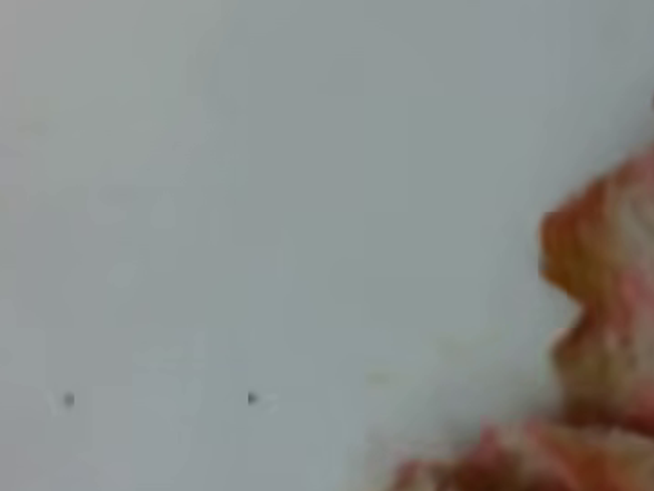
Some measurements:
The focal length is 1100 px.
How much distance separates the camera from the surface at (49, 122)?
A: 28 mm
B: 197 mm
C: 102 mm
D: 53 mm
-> B: 197 mm
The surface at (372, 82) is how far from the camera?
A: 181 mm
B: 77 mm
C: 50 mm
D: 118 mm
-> A: 181 mm
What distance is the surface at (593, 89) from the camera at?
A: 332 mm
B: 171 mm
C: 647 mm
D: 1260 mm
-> B: 171 mm
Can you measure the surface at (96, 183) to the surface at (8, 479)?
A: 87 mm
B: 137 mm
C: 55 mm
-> C: 55 mm
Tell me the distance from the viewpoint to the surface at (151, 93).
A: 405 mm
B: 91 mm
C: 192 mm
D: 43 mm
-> C: 192 mm
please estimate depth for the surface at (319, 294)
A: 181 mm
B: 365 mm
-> A: 181 mm
